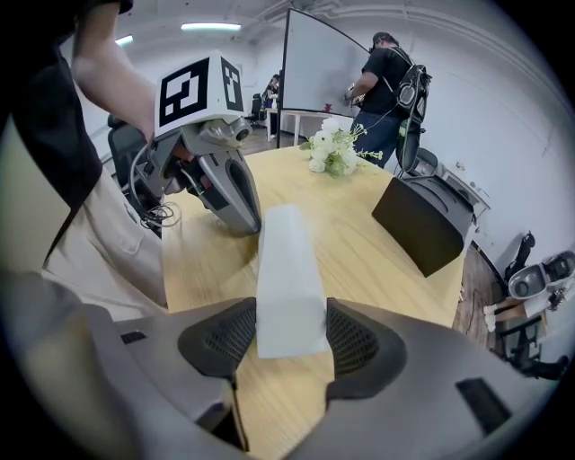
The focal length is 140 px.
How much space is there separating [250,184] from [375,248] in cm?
20.4

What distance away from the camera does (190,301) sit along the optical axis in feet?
0.419

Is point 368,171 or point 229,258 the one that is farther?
point 368,171

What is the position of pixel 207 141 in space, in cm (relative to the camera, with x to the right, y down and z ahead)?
(-8.0, -8.7, 10.4)

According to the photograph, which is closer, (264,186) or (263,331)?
(263,331)

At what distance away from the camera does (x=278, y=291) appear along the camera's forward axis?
124 mm

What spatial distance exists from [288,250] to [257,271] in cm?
4.9

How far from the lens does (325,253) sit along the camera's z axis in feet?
0.589

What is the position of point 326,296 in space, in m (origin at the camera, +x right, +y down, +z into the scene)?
(0.039, 0.072, 0.142)

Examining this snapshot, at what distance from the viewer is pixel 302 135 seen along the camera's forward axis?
123.88 inches

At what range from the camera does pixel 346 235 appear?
20.1 cm

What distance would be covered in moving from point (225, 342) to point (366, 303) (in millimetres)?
147

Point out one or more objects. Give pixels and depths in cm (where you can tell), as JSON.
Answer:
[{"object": "case", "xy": [287, 269], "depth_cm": 13.5}, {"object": "person", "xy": [386, 81]}]

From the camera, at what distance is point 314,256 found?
0.174 metres

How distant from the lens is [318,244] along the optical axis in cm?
18.9

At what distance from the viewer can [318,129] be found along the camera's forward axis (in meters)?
2.741

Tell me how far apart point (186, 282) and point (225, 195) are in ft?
0.397

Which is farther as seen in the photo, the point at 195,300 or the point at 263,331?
the point at 195,300
